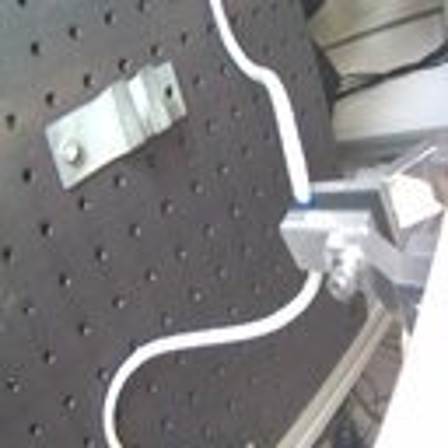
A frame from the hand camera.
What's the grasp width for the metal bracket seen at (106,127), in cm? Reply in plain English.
The real-world width of the metal bracket seen at (106,127) is close to 3.4 centimeters.
